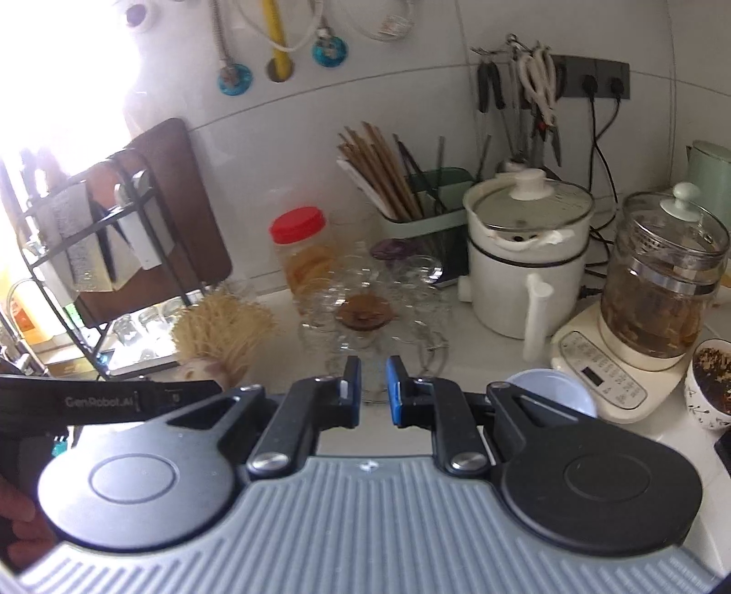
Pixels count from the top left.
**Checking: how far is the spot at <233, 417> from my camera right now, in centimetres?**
7.0 centimetres

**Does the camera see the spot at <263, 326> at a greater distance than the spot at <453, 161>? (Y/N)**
N

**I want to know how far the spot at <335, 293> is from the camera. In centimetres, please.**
39.4 centimetres

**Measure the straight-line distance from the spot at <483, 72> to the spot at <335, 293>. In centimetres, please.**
40.5 centimetres

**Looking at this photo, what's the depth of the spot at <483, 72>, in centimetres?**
43.2 centimetres

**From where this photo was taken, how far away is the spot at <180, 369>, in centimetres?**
38.4 centimetres

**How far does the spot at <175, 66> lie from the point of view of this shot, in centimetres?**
39.9 centimetres

